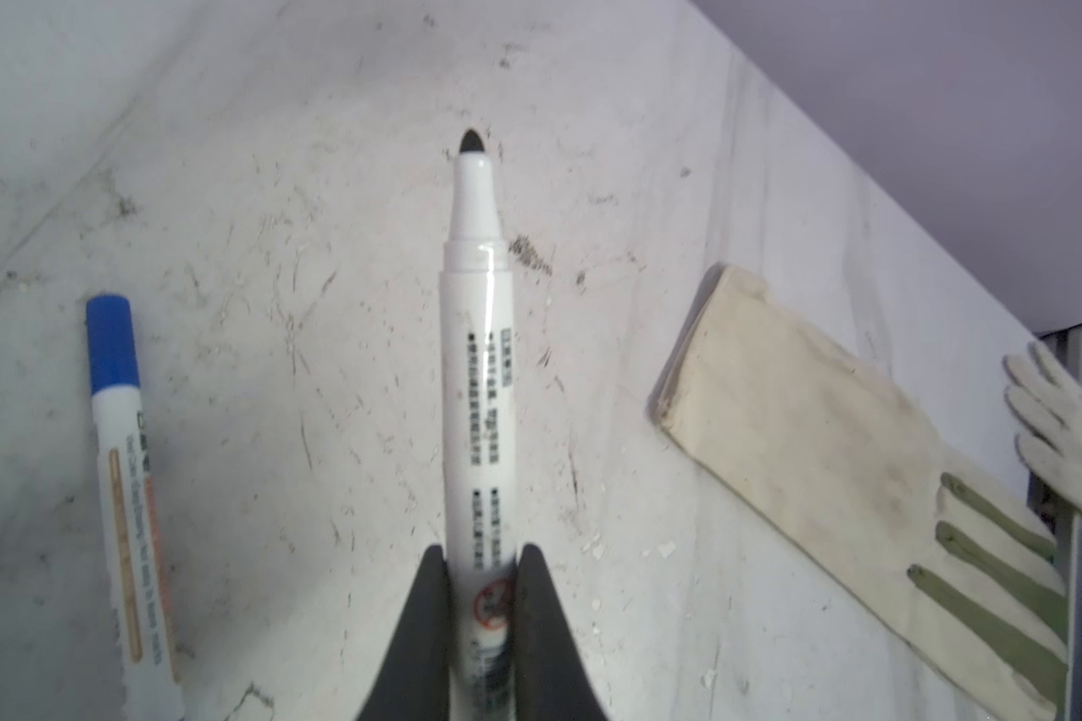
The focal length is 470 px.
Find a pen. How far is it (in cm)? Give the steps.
Position in the image: (476, 272)
Edges: (443, 430), (513, 429)
Apparent size = √((513 − 443)² + (430 − 429)²) = 70 px
Physical size ≈ 1.2 cm
Distance from the camera = focal length × physical size ÷ apparent size = 470 × 1.2 ÷ 70 = 8.1 cm
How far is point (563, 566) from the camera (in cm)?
19.6
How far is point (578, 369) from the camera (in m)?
0.238
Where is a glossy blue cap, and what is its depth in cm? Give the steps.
Position in the image: (111, 342)
Edges: (104, 295), (115, 386)
Apparent size = √((115 − 104)² + (386 − 295)²) = 92 px
Physical size ≈ 3.3 cm
Distance from the camera = focal length × physical size ÷ apparent size = 470 × 3.3 ÷ 92 = 16.9 cm
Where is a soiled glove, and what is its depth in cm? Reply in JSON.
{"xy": [795, 423], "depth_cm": 26.2}
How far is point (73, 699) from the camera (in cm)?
13.7
